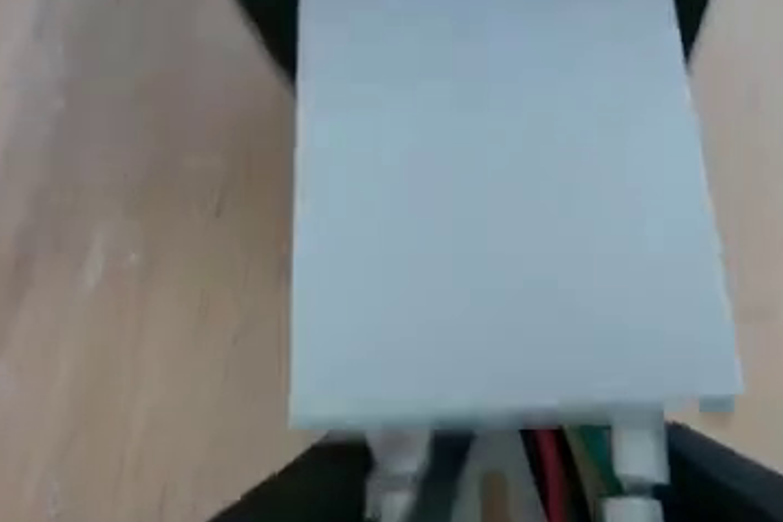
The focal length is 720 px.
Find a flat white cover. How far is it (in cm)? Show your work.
Position in the image: (495, 179)
Edges: (294, 183), (706, 183)
Span in pixels = 706 - 294 = 412 px
True span ≈ 4.9 cm
Distance = focal length * true span / span in pixels = 720 * 4.9 / 412 = 8.6 cm
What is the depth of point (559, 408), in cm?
7.7
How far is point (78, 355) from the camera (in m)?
0.135
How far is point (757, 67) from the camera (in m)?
0.164
